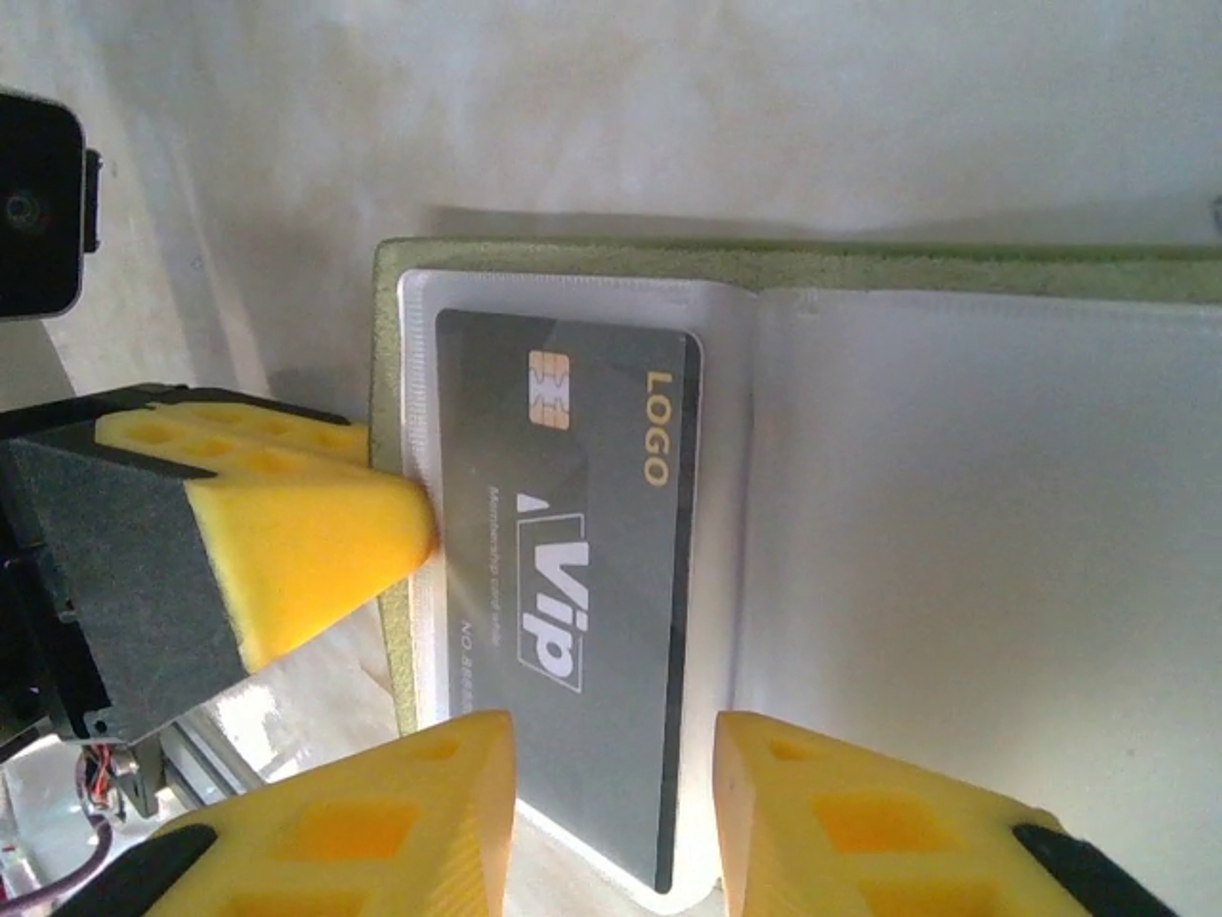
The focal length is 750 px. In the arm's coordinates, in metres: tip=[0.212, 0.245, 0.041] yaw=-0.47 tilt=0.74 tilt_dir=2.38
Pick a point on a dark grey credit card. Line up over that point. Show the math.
Dark grey credit card: pixel (573, 574)
Going straight down, the gripper lands at: (709, 684)
Gap right in the picture: about -0.024 m
Gap up in the picture: about 0.011 m
Picture right, in the arm's axes = (cos(yaw), sin(yaw)) = (cos(-0.47), sin(-0.47)) = (0.892, -0.453)
Picture up, in the arm's axes = (-sin(yaw), cos(yaw)) = (0.453, 0.892)
Move = gap right * picture right + gap up * picture up = -0.024 * (0.892, -0.453) + 0.011 * (0.453, 0.892) = (-0.016, 0.021) m
Goal = tip + move = (0.212, 0.245) + (-0.016, 0.021) = (0.196, 0.266) m
Length of the move = sqrt((-0.016)^2 + 0.021^2) = 0.026 m
Lined up before moving (within 0.02 m)? 0.026 >= 0.02, so no
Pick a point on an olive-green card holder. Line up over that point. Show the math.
Olive-green card holder: pixel (762, 268)
Going straight down, the gripper lands at: (709, 684)
Gap right in the picture: about 0.000 m
Gap up in the picture: about 0.058 m
Picture right, in the arm's axes = (cos(yaw), sin(yaw)) = (cos(-0.47), sin(-0.47)) = (0.892, -0.453)
Picture up, in the arm's axes = (-sin(yaw), cos(yaw)) = (0.453, 0.892)
Move = gap right * picture right + gap up * picture up = 0.000 * (0.892, -0.453) + 0.058 * (0.453, 0.892) = (0.026, 0.052) m
Goal = tip + move = (0.212, 0.245) + (0.026, 0.052) = (0.238, 0.297) m
Length of the move = sqrt(0.026^2 + 0.052^2) = 0.058 m
Lined up before moving (within 0.02 m)? 0.058 >= 0.02, so no
